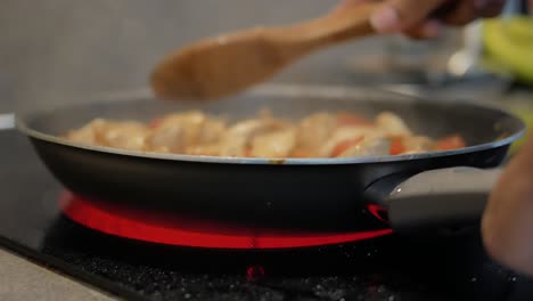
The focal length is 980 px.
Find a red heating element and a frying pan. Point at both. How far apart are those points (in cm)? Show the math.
Red heating element: pixel (193, 229), depth ≈ 53.5 cm
Frying pan: pixel (287, 178), depth ≈ 50.0 cm
Offset across the image ≈ 5.9 cm
Depth offset = 53.5 − 50.0 = 3.5 cm
Straight-line distance = √(offset across the image² + depth offset²) = √(5.9² + 3.5²) = 6.9 cm
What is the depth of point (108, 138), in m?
0.599
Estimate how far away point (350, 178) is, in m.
0.502
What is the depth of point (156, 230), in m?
0.556
